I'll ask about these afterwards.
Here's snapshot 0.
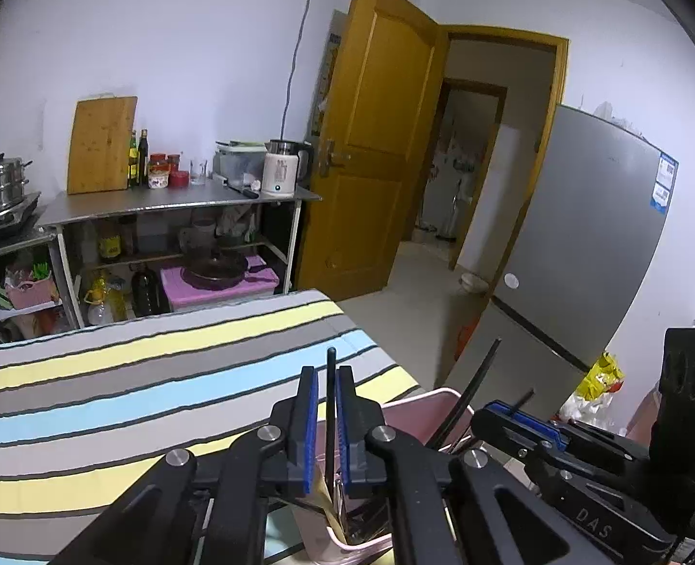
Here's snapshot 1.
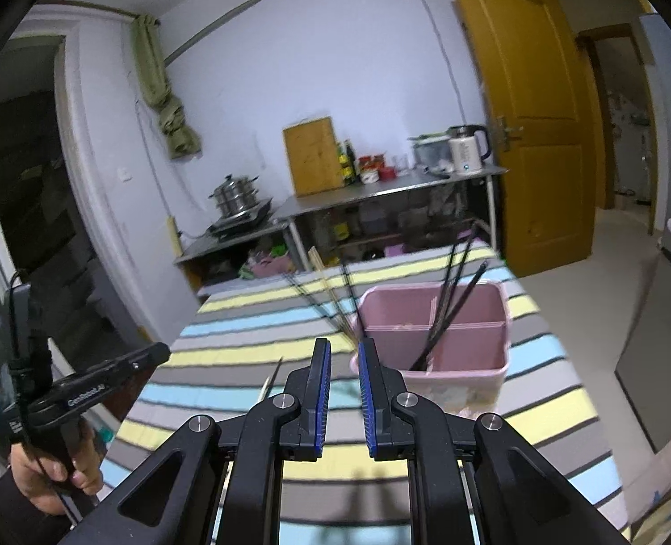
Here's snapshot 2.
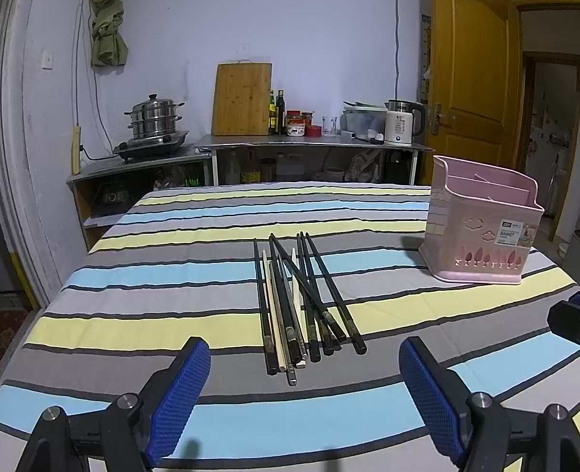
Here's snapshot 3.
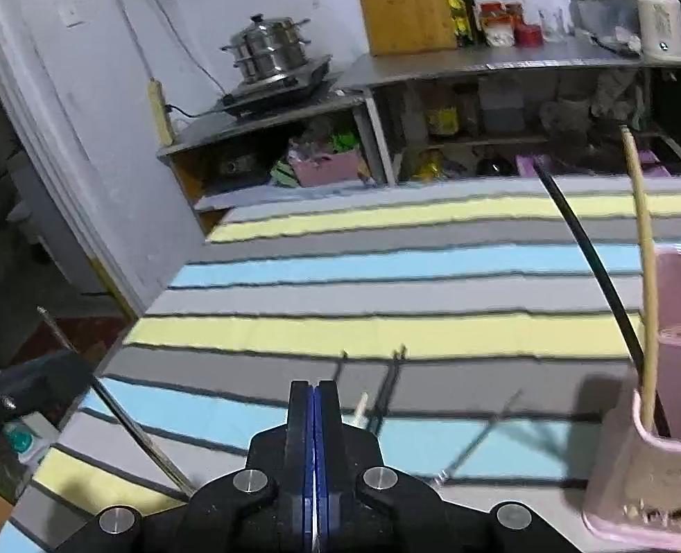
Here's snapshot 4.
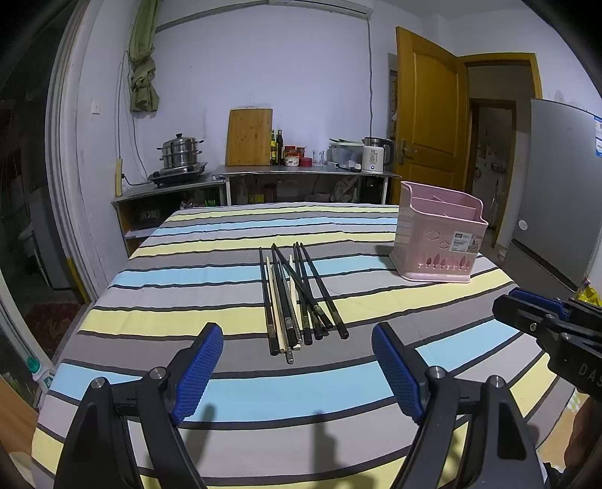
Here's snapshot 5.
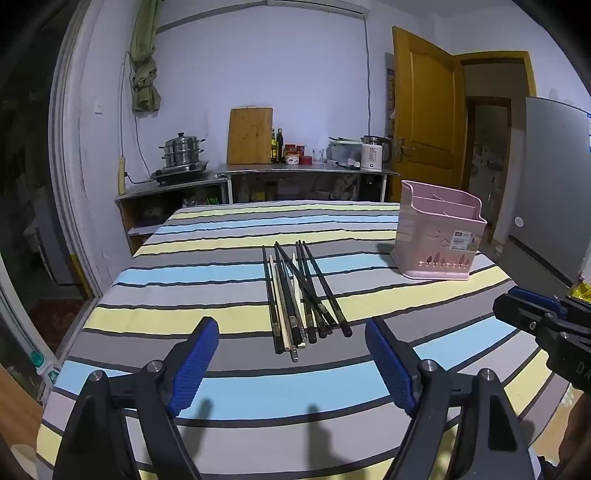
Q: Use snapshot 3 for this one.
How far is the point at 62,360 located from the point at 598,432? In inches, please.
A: Estimated: 12.4 inches.
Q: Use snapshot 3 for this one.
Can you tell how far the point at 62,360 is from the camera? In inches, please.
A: The depth is 5.5 inches.
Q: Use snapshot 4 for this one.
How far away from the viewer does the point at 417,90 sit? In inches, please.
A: That's 45.7 inches.
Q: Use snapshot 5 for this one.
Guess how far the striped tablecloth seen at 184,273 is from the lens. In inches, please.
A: Its depth is about 13.1 inches.
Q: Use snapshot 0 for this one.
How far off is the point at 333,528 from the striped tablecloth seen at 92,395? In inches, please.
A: It comes to 13.6 inches.
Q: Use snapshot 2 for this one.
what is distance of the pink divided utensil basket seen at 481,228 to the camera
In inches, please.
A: 11.6 inches.
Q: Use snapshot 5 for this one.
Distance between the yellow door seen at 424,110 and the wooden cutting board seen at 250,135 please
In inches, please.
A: That's roughly 52.8 inches.
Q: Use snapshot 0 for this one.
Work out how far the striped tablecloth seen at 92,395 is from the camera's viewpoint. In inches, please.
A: I'd estimate 10.2 inches.
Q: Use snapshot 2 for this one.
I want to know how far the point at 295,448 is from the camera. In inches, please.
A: It's roughly 6.0 inches from the lens.
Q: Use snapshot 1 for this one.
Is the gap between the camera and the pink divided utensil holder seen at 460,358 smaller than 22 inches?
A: Yep.
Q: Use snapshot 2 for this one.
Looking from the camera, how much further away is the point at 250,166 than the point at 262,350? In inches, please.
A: 54.3 inches, approximately.
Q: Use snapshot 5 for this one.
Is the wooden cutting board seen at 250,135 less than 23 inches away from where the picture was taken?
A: Nope.
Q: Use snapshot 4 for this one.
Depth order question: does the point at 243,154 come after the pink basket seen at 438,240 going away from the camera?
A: Yep.
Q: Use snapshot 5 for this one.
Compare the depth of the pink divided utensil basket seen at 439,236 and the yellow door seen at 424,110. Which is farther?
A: The more distant is the yellow door.
